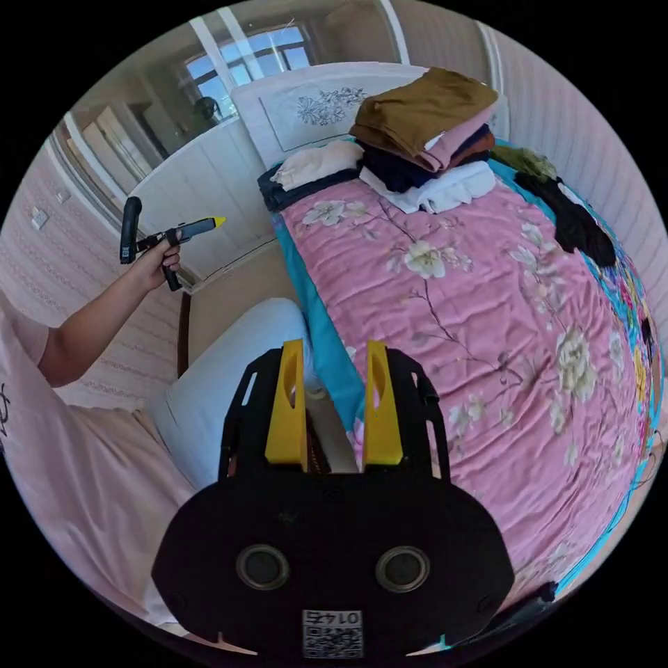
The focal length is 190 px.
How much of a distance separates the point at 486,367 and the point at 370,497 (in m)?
0.359

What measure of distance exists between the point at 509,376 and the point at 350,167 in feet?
2.417

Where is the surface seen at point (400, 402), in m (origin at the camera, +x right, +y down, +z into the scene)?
(0.027, 0.025, 0.078)

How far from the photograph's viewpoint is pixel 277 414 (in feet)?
0.238

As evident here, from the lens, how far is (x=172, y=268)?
0.347 m

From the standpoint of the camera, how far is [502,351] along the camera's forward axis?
29.2 cm

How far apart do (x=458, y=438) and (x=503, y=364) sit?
0.161m

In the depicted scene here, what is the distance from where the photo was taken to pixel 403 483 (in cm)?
4.6

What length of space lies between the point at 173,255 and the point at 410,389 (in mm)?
525

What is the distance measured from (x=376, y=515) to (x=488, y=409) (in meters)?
0.342

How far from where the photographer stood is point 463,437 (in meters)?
0.259

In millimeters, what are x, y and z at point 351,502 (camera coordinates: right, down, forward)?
(4, 43, 42)

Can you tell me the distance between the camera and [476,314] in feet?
1.074

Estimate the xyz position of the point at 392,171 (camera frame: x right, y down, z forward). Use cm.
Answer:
(16.2, -48.4, 41.8)

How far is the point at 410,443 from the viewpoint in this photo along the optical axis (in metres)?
0.062

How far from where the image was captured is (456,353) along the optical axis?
30.6 cm

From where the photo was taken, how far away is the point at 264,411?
7.3 cm
